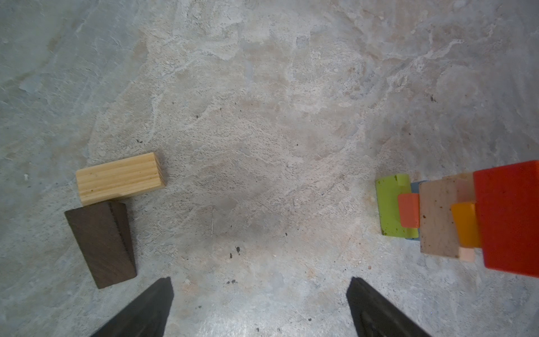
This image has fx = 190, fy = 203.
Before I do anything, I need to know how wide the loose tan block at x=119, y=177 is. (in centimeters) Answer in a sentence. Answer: The span of the loose tan block at x=119, y=177 from edge to edge is 3.0 cm.
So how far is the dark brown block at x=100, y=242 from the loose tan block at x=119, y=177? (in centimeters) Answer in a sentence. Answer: The real-world distance between the dark brown block at x=100, y=242 and the loose tan block at x=119, y=177 is approximately 4.9 cm.
